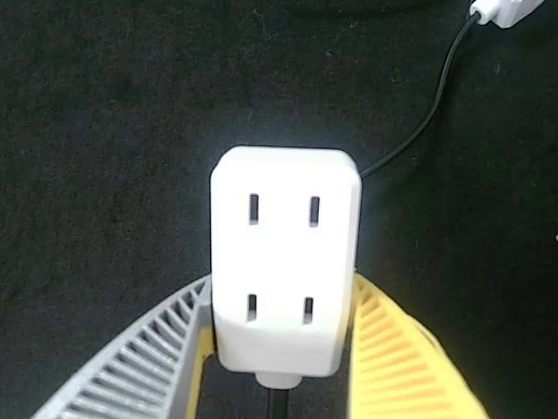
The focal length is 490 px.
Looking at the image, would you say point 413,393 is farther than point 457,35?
No

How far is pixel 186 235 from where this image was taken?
21.8 cm

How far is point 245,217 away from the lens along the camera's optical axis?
0.348ft

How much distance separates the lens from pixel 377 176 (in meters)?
0.210

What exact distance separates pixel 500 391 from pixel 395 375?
0.374 feet

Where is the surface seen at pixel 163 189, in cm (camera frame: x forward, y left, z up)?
(22.6, 5.4, 1.0)

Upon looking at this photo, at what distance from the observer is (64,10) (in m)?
0.263

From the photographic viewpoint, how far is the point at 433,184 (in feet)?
0.674

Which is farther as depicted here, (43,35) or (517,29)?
(43,35)

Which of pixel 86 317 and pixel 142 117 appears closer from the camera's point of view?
pixel 86 317

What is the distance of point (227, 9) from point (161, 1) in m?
0.037

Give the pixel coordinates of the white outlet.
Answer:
(284, 231)

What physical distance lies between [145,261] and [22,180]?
0.266ft

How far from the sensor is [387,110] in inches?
8.54

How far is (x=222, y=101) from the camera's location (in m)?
0.232

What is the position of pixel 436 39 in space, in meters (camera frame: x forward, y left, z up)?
(0.221, -0.070, 0.075)

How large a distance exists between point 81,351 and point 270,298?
140mm

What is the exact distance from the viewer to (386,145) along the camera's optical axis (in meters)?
0.213
